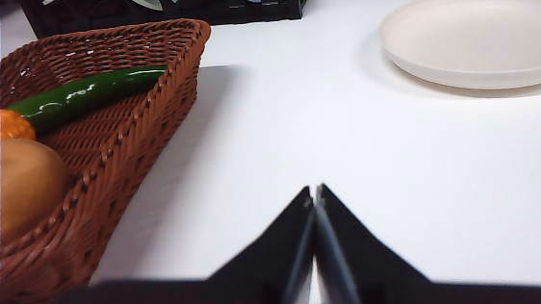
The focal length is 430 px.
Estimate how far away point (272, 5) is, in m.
0.566
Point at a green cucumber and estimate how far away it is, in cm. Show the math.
Pixel: (87, 95)
Endpoints: (83, 78), (96, 108)
Span in pixels = sqrt((96 - 83)**2 + (108 - 78)**2) = 33 px
Physical span ~ 2.9 cm
Depth = focal length * physical span / span in pixels = 430 * 2.9 / 33 = 37.8 cm
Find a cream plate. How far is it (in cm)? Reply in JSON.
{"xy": [496, 36], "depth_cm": 43.5}
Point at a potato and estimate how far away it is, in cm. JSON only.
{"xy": [27, 185], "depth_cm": 24.8}
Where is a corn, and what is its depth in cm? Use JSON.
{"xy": [11, 123], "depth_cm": 31.1}
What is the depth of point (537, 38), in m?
0.417
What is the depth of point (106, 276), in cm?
25.6
